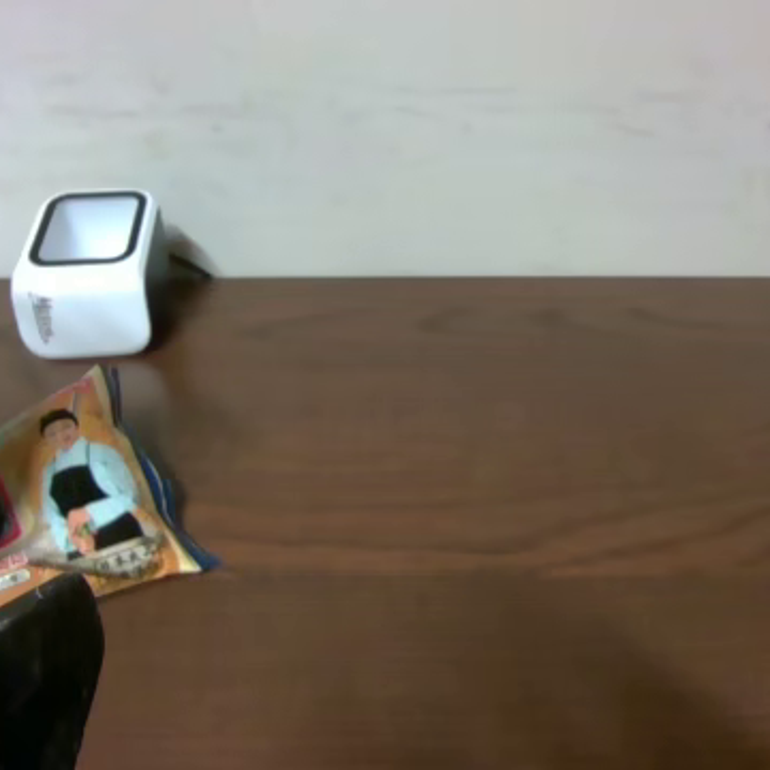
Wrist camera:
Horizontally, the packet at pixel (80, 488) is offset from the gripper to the left.
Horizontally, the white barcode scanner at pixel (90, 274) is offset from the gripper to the left.
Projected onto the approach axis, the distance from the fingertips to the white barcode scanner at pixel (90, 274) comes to 38 cm.
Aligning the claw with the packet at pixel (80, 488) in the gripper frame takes 16 cm to the left and 10 cm down.
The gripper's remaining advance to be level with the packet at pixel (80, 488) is 19 cm.
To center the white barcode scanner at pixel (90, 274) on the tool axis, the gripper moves 24 cm to the left and 6 cm down.
